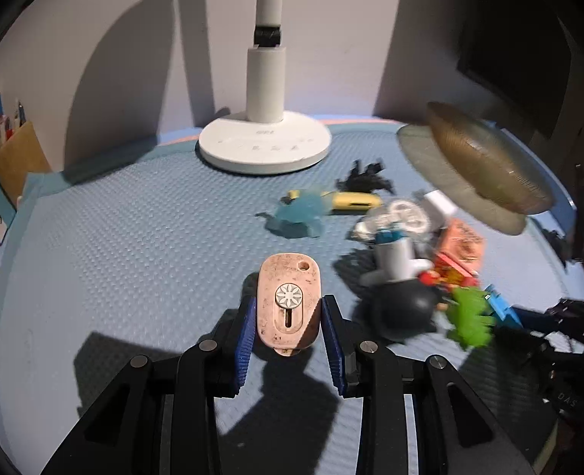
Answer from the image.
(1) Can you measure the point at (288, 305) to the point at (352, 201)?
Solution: approx. 0.110 m
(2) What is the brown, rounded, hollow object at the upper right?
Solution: It looks like a brown bowl tipped on its side.
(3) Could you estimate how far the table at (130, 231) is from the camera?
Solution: approx. 0.162 m
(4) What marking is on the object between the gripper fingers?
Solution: A round, dial-like emblem
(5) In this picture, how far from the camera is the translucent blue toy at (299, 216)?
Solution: approx. 0.160 m
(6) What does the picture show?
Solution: A robot gripper with blue-tipped fingers reaches toward a small tan object on a table, with a pile of colorful small items and a bowl nearby.
